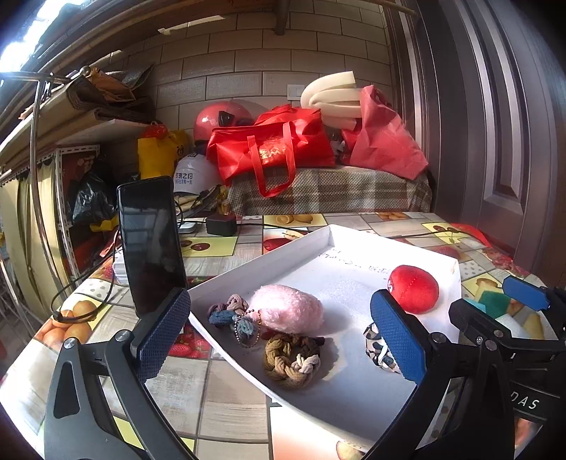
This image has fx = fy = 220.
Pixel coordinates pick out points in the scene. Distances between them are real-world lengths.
The distance from the point at 311,244 to the point at 246,332 is 0.23m.
Of the point at 186,160 and the point at 311,244, the camera is closer to the point at 311,244.
Looking through the camera, the point at 235,233 is about 0.49m away.
The point at 453,313 has a depth from the camera of 0.10m.
The depth at the point at 246,332 is 0.17m.
The real-world distance between the point at 173,400 and the point at 218,193 is approximately 0.72m.
Straight-line distance, the point at 453,313 to the point at 186,160: 0.88m.
The photo places the point at 218,193 at a depth of 0.77m.
